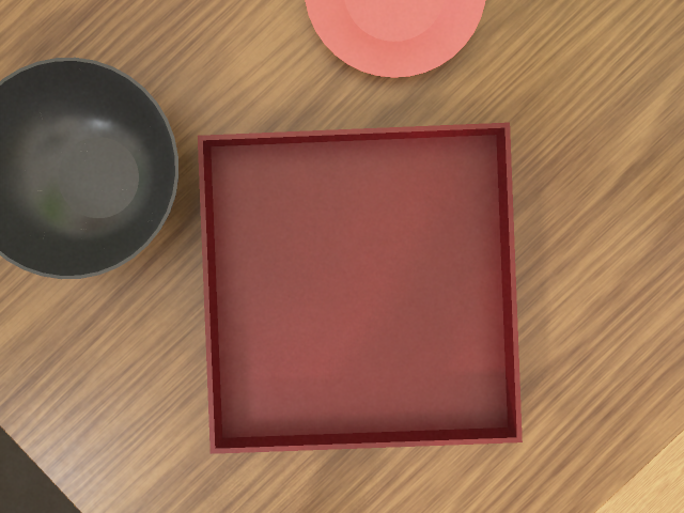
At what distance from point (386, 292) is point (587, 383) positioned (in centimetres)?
21.1

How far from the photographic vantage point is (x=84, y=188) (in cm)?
60.8

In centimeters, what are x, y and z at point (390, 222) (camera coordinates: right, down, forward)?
(4.6, -3.2, 60.6)

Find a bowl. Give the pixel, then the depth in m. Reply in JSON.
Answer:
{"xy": [81, 168], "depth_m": 0.608}

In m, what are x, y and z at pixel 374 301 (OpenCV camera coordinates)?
(0.031, 0.043, 0.607)

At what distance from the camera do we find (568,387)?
1.995ft

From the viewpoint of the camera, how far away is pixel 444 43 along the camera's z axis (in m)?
0.596

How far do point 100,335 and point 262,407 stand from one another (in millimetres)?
171

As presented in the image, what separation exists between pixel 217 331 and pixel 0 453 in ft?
2.567

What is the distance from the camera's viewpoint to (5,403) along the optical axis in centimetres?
61.4

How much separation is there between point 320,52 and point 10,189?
315 millimetres

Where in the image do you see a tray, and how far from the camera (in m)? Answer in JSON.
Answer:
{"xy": [359, 288], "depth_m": 0.607}

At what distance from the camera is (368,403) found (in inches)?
23.90

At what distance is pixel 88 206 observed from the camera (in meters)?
0.608

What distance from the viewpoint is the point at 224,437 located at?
0.608m

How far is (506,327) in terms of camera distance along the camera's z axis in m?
0.596
